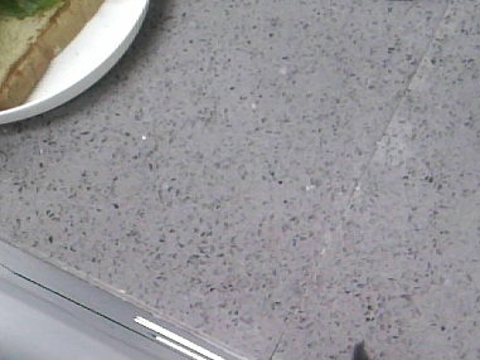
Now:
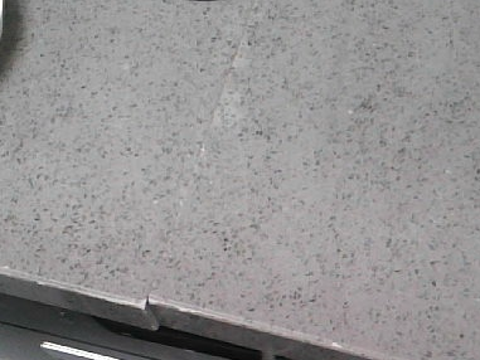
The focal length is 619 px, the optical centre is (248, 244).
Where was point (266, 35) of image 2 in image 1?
[455, 54]
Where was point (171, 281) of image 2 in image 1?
[300, 345]
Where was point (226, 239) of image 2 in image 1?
[370, 307]
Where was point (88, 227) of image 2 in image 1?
[216, 261]
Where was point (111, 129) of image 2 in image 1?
[256, 145]
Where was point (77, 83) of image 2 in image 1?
[225, 83]
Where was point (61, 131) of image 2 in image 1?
[200, 139]
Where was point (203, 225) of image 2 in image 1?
[345, 284]
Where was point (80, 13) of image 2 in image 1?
out of view
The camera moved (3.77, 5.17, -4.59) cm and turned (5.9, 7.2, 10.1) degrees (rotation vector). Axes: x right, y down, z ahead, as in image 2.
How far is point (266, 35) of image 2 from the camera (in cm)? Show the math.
Match in image 1: (455, 54)
Lens distortion: small
Without the rotation = (455, 54) rotated by (-5.9, -7.2, -10.1) degrees = (339, 102)
Disparity in x = 339 - 266 = 73 px
Pixels from centre = 339 - 248 = 91 px
Depth = (focal length * move right - pixels from centre * move ahead) / disparity = (619 * 3.77 - 91 * (-4.59)) / 73 = (2333.63 - (-417.69)) / 73 = 2751.32 / 73 = 37.7 cm
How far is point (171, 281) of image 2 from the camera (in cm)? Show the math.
Match in image 1: (300, 345)
Lens distortion: small
Without the rotation = (300, 345) rotated by (-5.9, -7.2, -10.1) degrees = (246, 407)
Disparity in y = 407 - 281 = 126 px
Pixels from centre = 407 - 244 = 163 px
Depth = (focal length * move down - pixels from centre * move ahead) / disparity = (619 * 5.17 - 163 * (-4.59)) / 126 = (3200.23 - (-748.17)) / 126 = 3948.4 / 126 = 31.3 cm
